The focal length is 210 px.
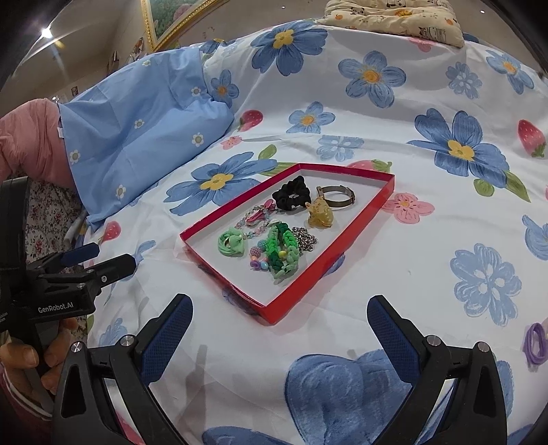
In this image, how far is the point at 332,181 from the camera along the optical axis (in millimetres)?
365

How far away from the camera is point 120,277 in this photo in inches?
5.24

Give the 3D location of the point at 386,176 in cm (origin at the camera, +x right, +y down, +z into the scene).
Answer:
(17.7, -9.7, 30.3)

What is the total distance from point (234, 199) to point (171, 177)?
1.157ft

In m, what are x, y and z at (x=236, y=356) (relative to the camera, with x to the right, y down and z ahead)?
(-0.030, 0.086, 0.130)

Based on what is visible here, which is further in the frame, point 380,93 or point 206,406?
point 380,93

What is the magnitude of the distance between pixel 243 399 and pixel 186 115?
840 millimetres

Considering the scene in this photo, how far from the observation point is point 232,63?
57.5 centimetres

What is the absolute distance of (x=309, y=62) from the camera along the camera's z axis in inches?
17.70

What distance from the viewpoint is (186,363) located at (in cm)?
13.2

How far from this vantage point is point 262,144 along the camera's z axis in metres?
0.568

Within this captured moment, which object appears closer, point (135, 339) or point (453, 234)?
point (135, 339)

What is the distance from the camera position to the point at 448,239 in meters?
0.195

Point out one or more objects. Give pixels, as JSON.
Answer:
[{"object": "purple hair tie", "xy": [535, 343]}]

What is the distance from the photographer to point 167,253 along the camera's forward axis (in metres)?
0.272

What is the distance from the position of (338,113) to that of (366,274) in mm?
491

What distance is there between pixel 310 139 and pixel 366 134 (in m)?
0.144

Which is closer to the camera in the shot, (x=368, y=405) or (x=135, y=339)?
(x=135, y=339)
